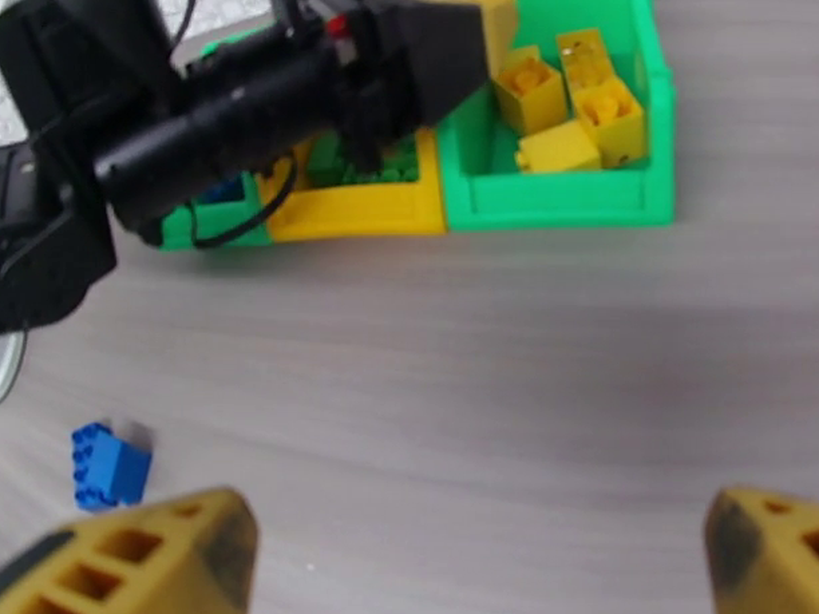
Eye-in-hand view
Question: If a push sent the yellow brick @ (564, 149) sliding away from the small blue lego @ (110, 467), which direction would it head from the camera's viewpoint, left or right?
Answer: right

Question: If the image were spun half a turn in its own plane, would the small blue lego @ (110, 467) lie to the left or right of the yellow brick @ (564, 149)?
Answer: right

